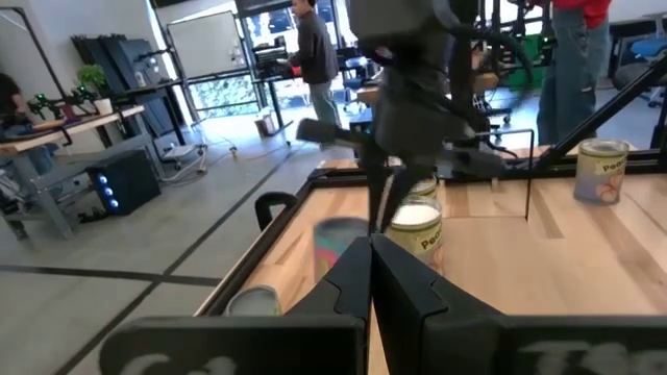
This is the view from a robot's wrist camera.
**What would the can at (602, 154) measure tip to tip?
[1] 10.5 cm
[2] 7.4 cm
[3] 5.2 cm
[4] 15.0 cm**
1

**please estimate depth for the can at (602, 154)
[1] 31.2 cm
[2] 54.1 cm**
2

